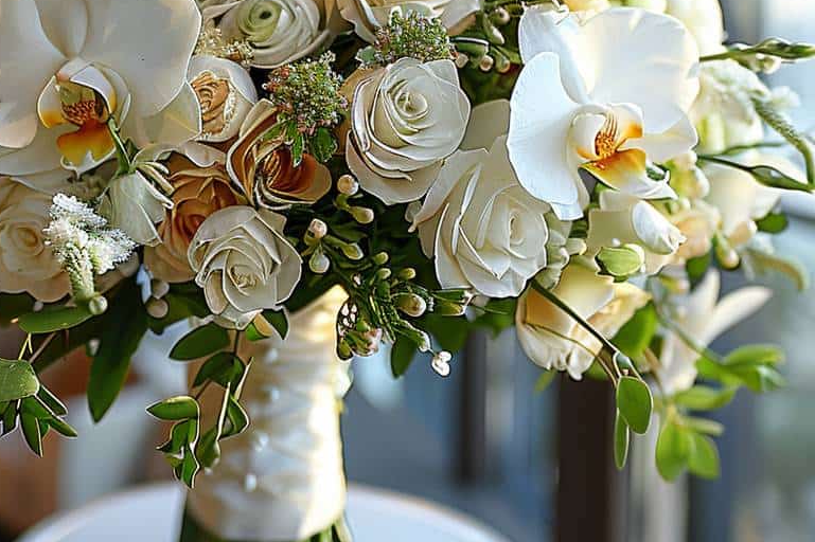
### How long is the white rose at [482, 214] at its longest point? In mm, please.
66 millimetres

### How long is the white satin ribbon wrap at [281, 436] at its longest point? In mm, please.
117 millimetres

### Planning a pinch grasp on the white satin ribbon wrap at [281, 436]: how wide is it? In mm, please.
65 millimetres

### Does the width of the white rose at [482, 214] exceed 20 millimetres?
Yes

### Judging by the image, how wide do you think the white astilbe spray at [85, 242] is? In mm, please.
31 millimetres

